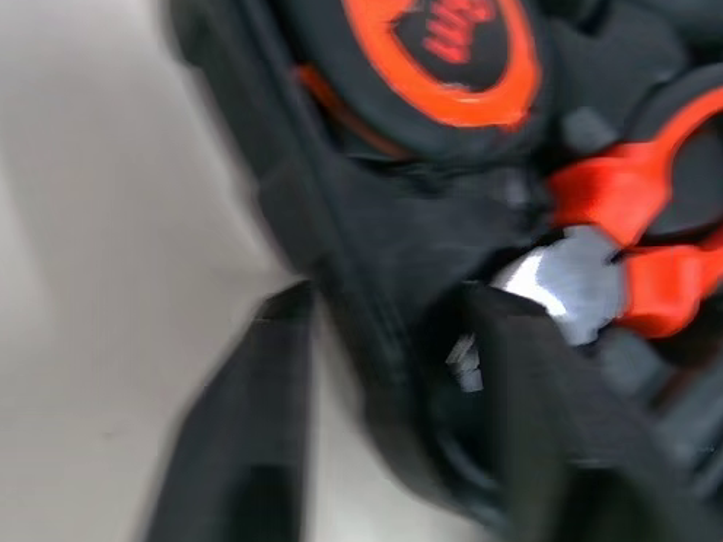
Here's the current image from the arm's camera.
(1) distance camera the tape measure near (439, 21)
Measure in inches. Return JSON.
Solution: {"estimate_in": 3.9}
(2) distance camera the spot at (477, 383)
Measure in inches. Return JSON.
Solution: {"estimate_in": 3.8}
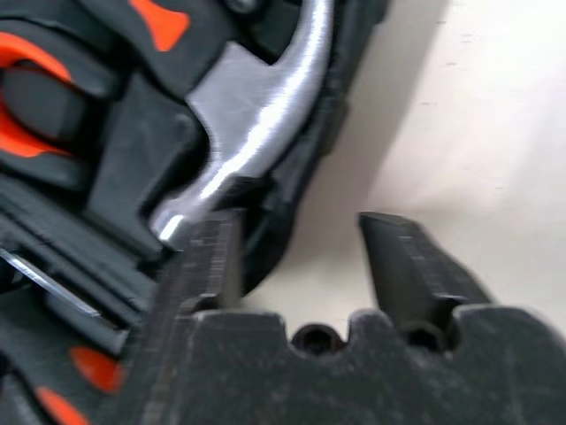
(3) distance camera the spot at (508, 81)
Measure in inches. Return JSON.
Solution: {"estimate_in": 4.2}
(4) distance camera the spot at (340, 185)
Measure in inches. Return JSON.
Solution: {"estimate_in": 4.7}
